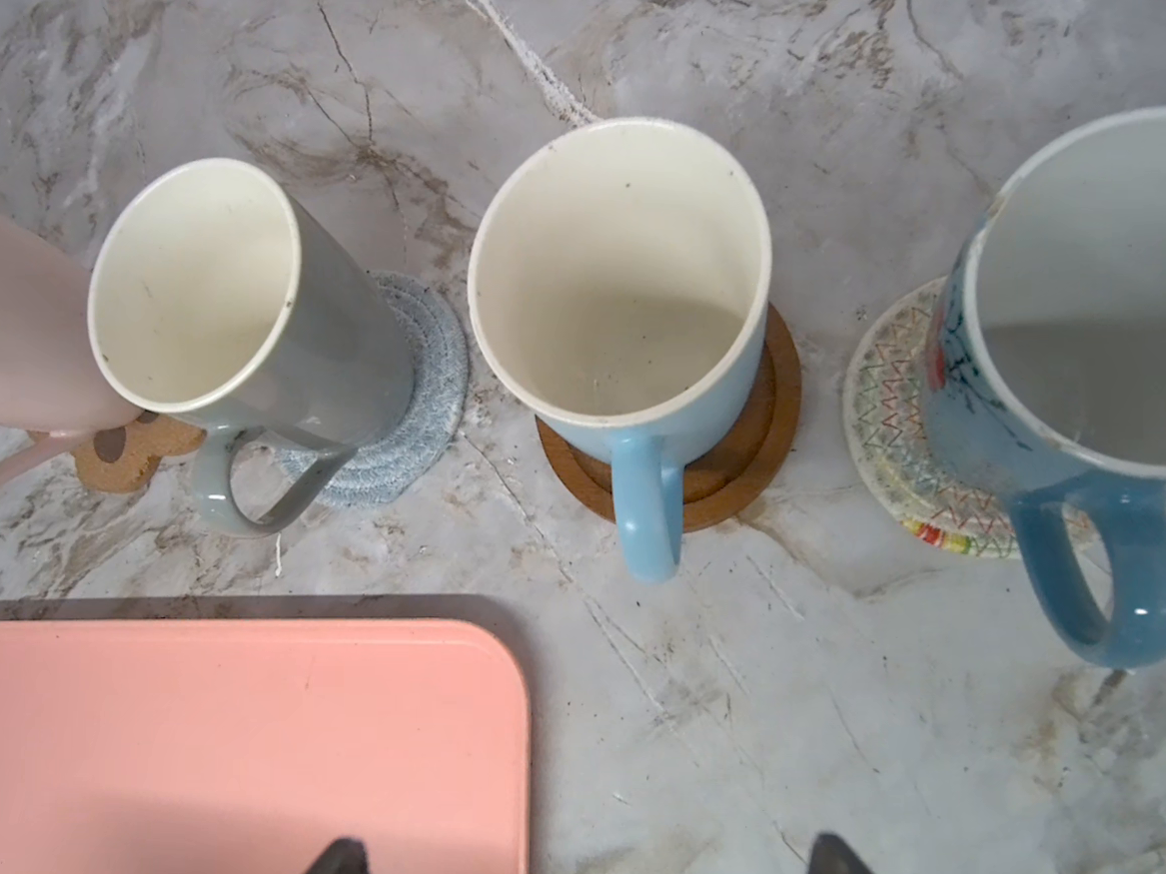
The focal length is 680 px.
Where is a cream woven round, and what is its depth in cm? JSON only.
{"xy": [881, 417], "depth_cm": 25.8}
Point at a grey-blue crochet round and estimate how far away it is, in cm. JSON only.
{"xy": [394, 461], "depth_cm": 30.4}
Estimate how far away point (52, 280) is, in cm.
27.6
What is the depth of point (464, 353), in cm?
30.6
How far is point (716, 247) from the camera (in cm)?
21.2
